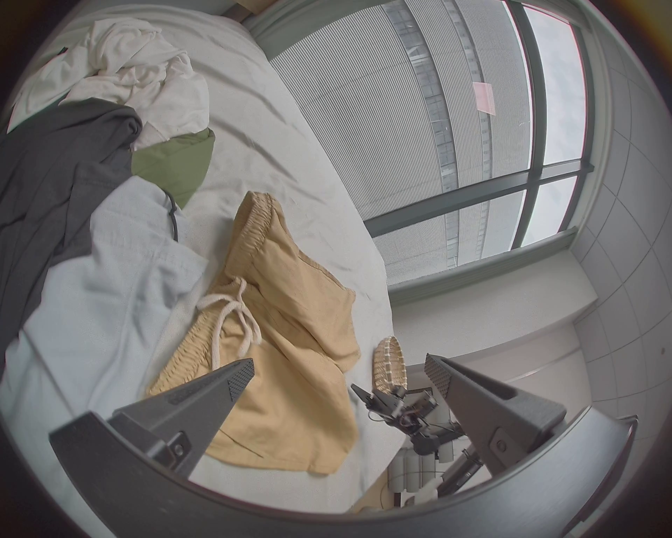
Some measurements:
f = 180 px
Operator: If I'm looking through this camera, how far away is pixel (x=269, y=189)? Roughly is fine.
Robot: ~35 cm.
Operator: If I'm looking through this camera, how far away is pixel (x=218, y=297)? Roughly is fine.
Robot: ~18 cm.
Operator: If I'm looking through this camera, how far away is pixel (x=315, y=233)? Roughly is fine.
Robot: ~50 cm.
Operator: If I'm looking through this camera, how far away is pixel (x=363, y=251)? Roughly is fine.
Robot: ~99 cm.
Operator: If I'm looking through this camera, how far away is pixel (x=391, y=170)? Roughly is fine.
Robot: ~114 cm.
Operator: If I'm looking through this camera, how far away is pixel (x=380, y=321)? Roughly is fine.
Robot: ~92 cm.
